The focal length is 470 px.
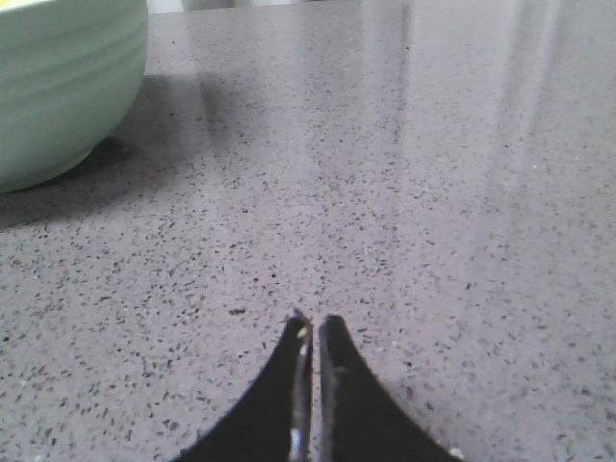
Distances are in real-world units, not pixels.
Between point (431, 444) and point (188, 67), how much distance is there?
1.295 ft

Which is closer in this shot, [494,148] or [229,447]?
[229,447]

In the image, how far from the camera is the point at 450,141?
0.28m

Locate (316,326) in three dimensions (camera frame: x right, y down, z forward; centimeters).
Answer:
(0.1, 2.4, 10.6)

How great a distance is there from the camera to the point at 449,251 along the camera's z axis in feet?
0.66

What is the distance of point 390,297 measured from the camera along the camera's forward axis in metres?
0.18

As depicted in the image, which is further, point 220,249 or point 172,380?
point 220,249

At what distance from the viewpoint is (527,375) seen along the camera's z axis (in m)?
0.15

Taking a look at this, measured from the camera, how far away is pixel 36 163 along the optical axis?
229 mm

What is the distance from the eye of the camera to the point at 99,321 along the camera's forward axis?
0.18m

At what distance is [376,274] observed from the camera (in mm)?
190

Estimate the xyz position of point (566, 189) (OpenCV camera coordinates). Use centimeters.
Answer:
(12.4, -1.6, 23.2)

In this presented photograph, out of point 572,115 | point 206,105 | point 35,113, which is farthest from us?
point 206,105

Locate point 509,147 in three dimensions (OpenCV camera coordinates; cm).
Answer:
(11.2, -4.1, 26.8)

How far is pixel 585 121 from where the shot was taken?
0.29 meters

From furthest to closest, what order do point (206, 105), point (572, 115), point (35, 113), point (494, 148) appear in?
point (206, 105)
point (572, 115)
point (494, 148)
point (35, 113)

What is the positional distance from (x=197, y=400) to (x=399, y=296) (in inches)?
3.19

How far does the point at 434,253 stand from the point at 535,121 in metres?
0.15

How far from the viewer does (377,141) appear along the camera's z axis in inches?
11.12

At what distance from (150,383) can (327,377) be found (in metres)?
0.09

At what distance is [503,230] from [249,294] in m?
0.11

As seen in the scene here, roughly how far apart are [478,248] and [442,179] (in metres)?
0.06
